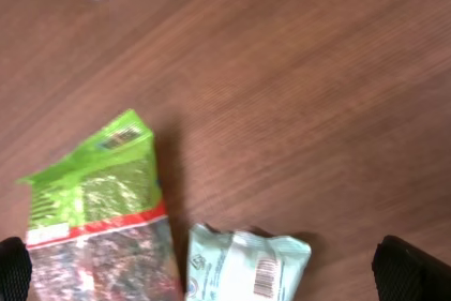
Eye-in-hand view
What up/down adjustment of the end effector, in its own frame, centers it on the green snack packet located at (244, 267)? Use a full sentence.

In the gripper's frame, the vertical correction needed to align with the green snack packet located at (244, 267) is 11.2 centimetres down.

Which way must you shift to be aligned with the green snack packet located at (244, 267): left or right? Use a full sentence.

Relative to the end effector, the green snack packet located at (244, 267) falls on the right.

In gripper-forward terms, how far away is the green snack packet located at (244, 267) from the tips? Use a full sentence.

Along the tool axis, the green snack packet located at (244, 267) sits beyond the tool tip by 10.0 centimetres.

